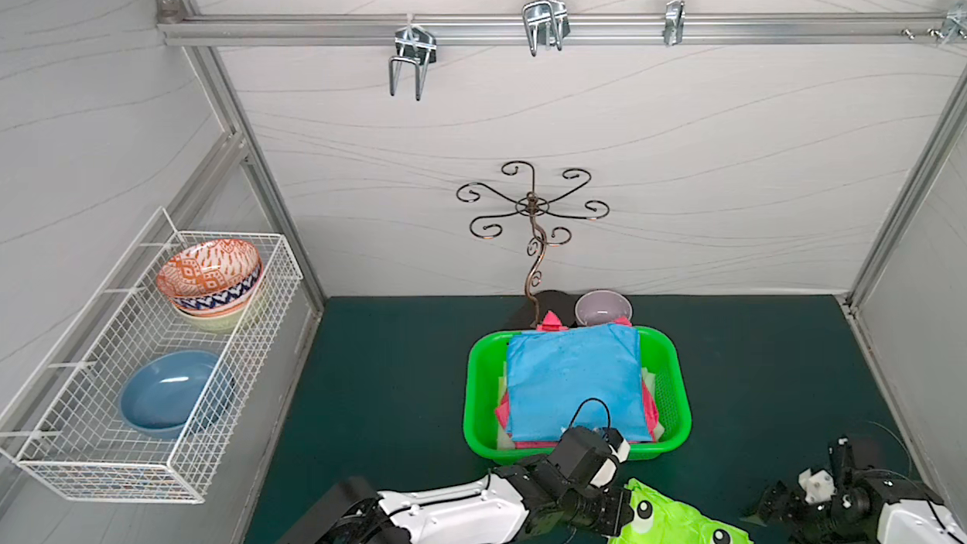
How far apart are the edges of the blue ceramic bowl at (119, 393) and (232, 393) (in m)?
0.136
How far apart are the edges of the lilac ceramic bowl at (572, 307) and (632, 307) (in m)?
0.121
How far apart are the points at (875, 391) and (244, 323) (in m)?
1.079
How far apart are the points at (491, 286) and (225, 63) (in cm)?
61.0
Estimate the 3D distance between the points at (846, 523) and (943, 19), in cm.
70.0
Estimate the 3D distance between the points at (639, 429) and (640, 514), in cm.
15.4
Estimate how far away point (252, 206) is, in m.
1.024
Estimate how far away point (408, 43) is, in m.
0.795
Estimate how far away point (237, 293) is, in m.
0.692
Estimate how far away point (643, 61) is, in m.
0.878
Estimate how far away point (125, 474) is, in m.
0.563
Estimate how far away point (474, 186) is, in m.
0.947
